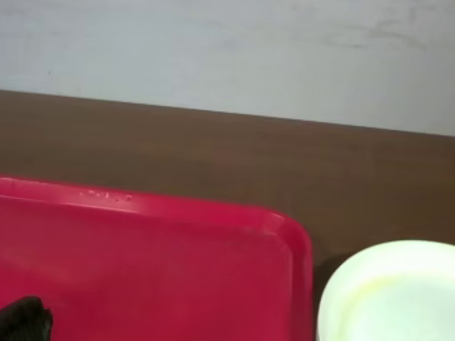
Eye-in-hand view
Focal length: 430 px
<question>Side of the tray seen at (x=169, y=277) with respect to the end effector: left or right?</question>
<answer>Left</answer>
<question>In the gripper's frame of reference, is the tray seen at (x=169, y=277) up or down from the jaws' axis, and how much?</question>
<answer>0.149 m down</answer>
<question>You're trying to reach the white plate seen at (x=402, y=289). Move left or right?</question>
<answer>Right</answer>
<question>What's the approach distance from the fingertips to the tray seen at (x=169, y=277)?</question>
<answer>Roughly 0.195 m</answer>
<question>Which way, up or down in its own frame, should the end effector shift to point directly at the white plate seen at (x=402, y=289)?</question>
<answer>Down</answer>
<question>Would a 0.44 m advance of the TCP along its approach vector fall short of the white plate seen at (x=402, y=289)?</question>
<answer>No</answer>
